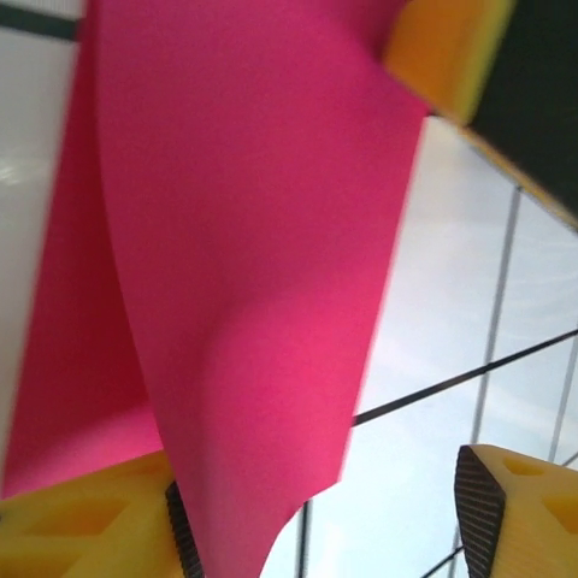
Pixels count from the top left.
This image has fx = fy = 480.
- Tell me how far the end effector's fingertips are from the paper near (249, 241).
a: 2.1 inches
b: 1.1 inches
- a: 2.1 inches
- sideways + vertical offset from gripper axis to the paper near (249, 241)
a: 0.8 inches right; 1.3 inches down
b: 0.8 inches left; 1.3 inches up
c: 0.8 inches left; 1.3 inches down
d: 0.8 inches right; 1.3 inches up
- b: 0.8 inches left; 1.3 inches up
